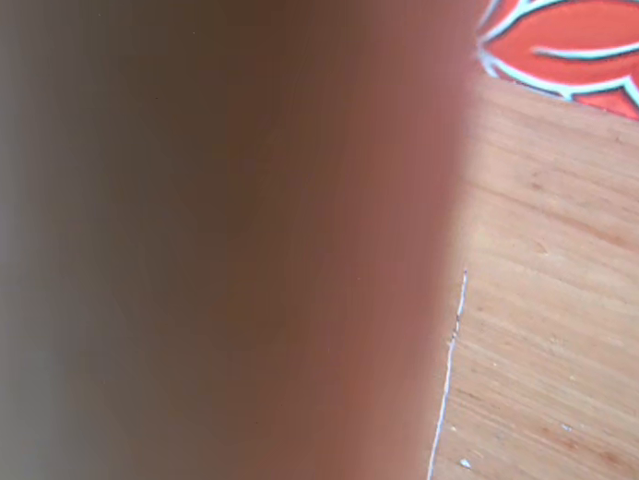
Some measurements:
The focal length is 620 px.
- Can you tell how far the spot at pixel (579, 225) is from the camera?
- 44.5 cm
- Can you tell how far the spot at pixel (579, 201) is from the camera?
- 46.0 cm
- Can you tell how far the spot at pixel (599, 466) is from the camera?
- 33.4 cm
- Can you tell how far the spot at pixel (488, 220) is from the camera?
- 43.4 cm
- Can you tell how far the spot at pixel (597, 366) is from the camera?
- 37.4 cm
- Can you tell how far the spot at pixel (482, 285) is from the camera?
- 39.7 cm
